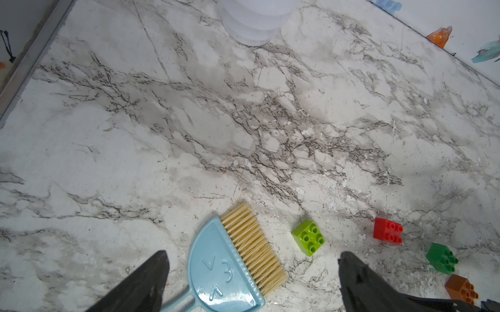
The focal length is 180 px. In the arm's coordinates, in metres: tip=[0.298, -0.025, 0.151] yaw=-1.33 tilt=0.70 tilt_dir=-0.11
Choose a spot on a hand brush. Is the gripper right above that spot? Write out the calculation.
Hand brush: pixel (235, 268)
Where the gripper would land: (223, 221)
Gap right in the image ≈ 0.016 m
Gap up in the image ≈ -0.053 m
Image right, in the arm's axes = (cos(yaw), sin(yaw)) = (cos(-1.33), sin(-1.33)) = (0.238, -0.971)
Image up, in the arm's axes = (-sin(yaw), cos(yaw)) = (0.971, 0.238)
Move = gap right × image right + gap up × image up = 0.016 × (0.238, -0.971) + (-0.053) × (0.971, 0.238) = (-0.048, -0.028) m
New position = tip + move = (0.298, -0.025) + (-0.048, -0.028) = (0.250, -0.053) m
Distance to move = √((-0.048)² + (-0.028)²) = 0.056 m
Lined up (within 0.02 m)? 0.056 ≥ 0.02, so no
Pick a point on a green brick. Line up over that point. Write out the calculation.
Green brick: pixel (306, 234)
Where the gripper would land: (223, 221)
Gap right in the image ≈ 0.108 m
Gap up in the image ≈ -0.018 m
Image right, in the arm's axes = (cos(yaw), sin(yaw)) = (cos(-1.33), sin(-1.33)) = (0.238, -0.971)
Image up, in the arm's axes = (-sin(yaw), cos(yaw)) = (0.971, 0.238)
Move = gap right × image right + gap up × image up = 0.108 × (0.238, -0.971) + (-0.018) × (0.971, 0.238) = (0.008, -0.109) m
New position = tip + move = (0.298, -0.025) + (0.008, -0.109) = (0.306, -0.134) m
Distance to move = √(0.008² + (-0.109)²) = 0.109 m
Lined up already (within 0.02 m)? 0.109 ≥ 0.02, so no
